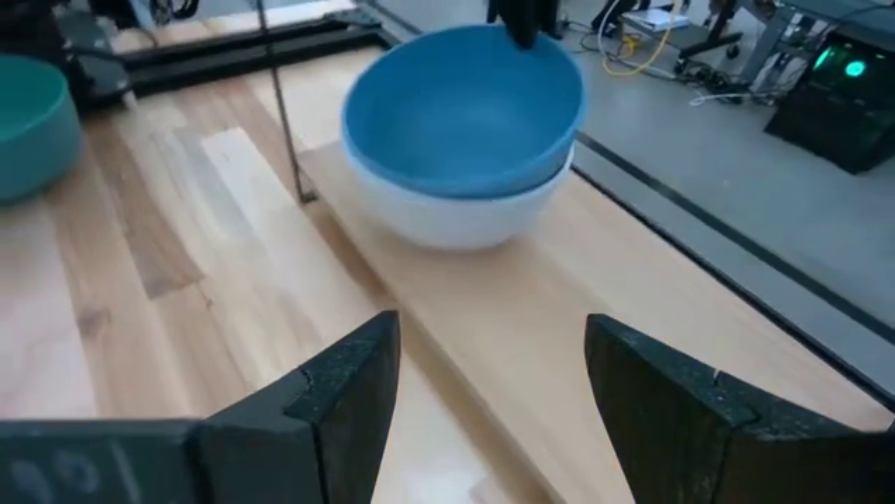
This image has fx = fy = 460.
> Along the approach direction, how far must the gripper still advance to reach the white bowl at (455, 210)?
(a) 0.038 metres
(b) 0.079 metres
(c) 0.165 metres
(c)
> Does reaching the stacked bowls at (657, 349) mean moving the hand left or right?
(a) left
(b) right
(b)
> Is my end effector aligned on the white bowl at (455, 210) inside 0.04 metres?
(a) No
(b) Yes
(b)
